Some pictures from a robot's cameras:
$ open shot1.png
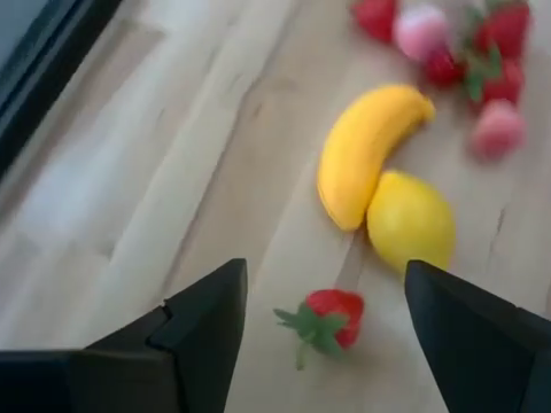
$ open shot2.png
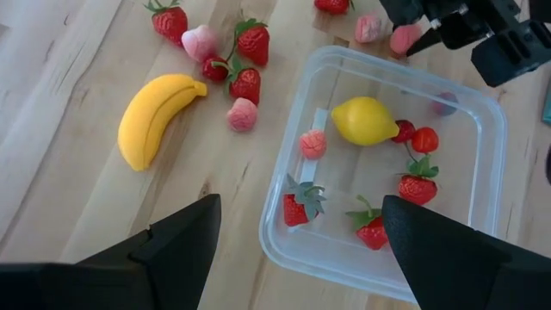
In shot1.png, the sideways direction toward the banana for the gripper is right.
